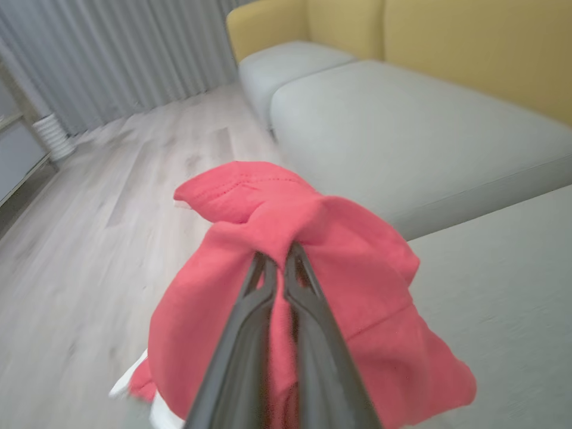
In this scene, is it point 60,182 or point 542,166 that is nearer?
point 542,166

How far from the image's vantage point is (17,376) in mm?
869

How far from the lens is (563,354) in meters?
0.28

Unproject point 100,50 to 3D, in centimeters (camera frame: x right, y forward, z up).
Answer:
(-186.9, 289.4, 166.0)

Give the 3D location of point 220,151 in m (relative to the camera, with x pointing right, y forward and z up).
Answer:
(-0.414, 1.867, 0.404)

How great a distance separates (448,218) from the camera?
59.0cm

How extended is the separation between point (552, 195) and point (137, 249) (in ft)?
4.44

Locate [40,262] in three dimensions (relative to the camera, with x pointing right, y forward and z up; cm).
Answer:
(-119.7, 135.5, -23.3)

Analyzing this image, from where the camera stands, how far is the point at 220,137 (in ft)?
6.75

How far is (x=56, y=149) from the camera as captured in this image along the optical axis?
2.53 m

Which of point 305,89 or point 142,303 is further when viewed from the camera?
point 305,89

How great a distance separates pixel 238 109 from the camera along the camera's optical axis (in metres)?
2.45

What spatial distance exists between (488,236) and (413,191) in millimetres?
190

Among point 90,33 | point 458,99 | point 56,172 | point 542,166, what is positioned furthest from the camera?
point 90,33

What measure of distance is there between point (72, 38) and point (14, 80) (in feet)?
2.53

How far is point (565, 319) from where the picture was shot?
0.31 meters

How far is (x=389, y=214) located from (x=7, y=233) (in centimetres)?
224.1

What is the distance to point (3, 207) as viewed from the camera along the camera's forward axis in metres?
2.07

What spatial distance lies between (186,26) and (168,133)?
134.4 centimetres

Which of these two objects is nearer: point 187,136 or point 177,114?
point 187,136

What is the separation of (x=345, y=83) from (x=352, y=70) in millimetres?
186

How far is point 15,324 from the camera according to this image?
1061 mm

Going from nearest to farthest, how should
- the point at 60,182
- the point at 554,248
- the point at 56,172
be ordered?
the point at 554,248, the point at 60,182, the point at 56,172
